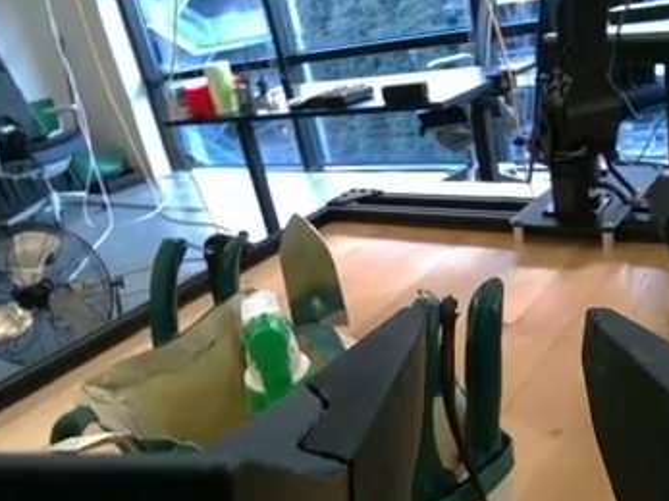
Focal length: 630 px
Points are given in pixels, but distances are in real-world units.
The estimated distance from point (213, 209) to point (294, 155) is 72 centimeters.
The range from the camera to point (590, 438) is 39 centimeters.
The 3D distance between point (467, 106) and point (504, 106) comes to 22 centimeters.
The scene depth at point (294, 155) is 472 centimeters.
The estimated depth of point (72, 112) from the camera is 530 centimeters.
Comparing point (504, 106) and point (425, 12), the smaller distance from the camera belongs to point (504, 106).
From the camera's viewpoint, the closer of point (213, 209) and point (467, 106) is point (467, 106).
